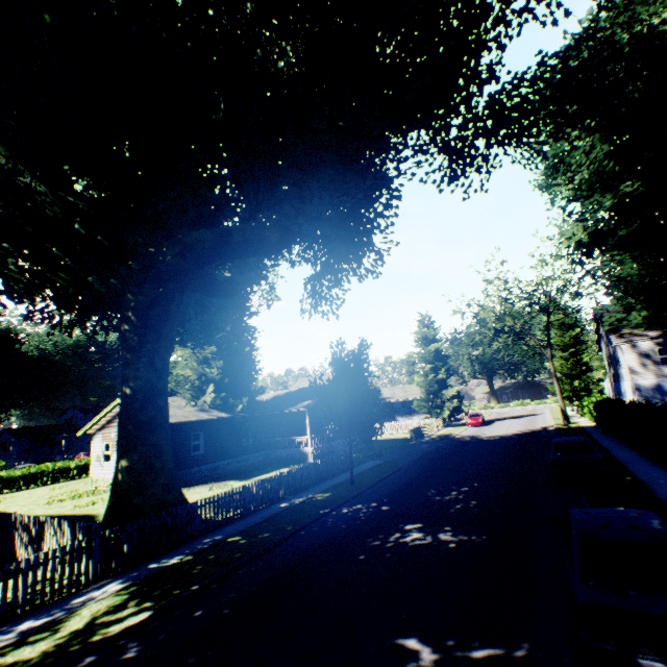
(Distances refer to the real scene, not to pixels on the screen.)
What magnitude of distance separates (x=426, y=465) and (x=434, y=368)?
2671cm

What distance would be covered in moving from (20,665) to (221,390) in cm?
2334

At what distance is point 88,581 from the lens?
30.8 feet

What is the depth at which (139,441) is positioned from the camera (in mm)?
12203

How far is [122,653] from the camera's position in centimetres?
636

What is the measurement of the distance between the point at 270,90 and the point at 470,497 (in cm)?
1760

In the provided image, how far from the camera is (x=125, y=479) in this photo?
458 inches

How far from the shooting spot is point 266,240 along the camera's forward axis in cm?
1584

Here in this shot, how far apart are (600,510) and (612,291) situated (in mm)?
27107

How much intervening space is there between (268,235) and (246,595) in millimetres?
13578

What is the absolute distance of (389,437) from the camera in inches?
1606

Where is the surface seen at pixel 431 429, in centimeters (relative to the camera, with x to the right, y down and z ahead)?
(1182, 1157, 4003)

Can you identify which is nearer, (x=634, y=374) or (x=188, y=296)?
(x=188, y=296)

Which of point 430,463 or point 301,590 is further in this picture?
point 430,463

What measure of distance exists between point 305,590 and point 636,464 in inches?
638

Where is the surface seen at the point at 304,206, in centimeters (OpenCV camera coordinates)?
(-143, -634, 1669)

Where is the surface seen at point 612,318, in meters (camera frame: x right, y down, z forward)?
(22.96, -1.24, 27.47)

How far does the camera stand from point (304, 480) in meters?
18.2

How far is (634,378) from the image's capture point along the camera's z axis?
94.5ft

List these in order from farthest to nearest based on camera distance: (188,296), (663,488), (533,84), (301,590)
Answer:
(188,296)
(533,84)
(663,488)
(301,590)

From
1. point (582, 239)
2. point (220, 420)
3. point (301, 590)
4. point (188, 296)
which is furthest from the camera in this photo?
point (582, 239)

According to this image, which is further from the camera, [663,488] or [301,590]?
[663,488]

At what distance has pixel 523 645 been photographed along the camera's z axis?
5.43m
